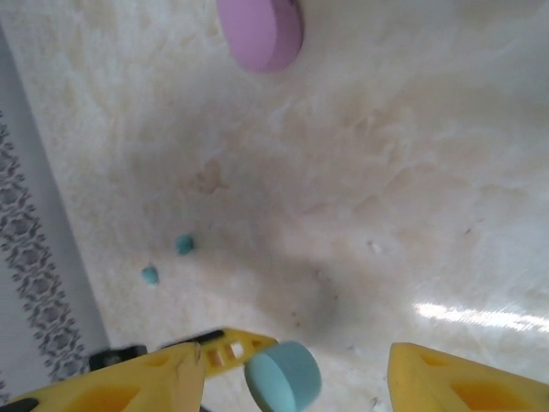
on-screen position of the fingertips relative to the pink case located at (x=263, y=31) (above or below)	below
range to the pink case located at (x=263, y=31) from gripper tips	166 millimeters
